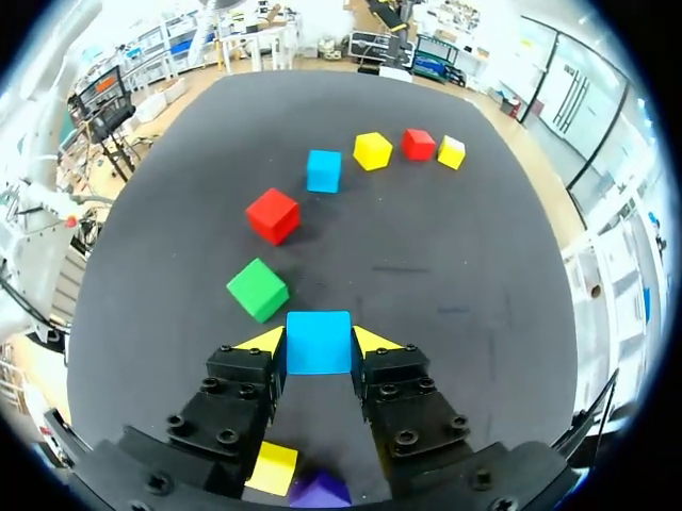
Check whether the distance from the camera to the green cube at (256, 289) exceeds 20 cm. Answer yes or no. no
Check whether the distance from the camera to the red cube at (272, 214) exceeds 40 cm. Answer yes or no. no
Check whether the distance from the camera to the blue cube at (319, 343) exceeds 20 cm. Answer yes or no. no
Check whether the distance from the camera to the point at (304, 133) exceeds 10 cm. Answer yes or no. yes
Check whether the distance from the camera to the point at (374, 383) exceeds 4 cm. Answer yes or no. yes
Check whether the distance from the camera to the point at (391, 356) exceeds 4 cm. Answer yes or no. yes
